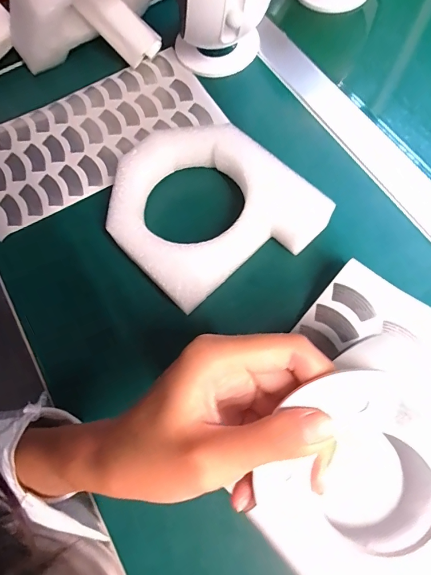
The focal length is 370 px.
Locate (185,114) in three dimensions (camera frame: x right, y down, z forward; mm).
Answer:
(-31, -182, 382)

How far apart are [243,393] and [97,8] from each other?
35.3 centimetres

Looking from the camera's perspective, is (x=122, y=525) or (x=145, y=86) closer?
(x=122, y=525)

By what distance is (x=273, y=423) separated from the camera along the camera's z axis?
148 mm

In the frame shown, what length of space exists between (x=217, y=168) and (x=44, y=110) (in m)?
0.21

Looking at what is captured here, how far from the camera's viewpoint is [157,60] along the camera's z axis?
1.323 feet

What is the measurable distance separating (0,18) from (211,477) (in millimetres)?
467

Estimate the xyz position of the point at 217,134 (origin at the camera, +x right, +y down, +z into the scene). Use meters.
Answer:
(0.002, -0.137, 0.326)

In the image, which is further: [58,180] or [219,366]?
[58,180]

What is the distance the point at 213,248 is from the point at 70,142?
20.1cm

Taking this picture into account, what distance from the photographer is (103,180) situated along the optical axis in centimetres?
36.1

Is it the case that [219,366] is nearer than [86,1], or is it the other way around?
[219,366]

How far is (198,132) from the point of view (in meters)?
0.33

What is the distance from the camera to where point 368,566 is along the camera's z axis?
149mm

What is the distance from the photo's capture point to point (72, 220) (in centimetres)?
36.5

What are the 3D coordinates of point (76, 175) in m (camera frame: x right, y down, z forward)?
(-0.139, -0.112, 0.365)

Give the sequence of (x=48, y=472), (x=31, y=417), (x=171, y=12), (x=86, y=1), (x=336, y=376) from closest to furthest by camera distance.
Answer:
(x=336, y=376), (x=48, y=472), (x=31, y=417), (x=86, y=1), (x=171, y=12)

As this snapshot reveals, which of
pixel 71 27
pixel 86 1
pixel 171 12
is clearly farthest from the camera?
pixel 171 12

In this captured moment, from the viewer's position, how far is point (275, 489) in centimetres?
16.4

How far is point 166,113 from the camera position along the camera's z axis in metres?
0.38

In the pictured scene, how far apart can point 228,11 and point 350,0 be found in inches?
8.25

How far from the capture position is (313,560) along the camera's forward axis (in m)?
0.16

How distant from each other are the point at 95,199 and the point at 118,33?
6.50 inches
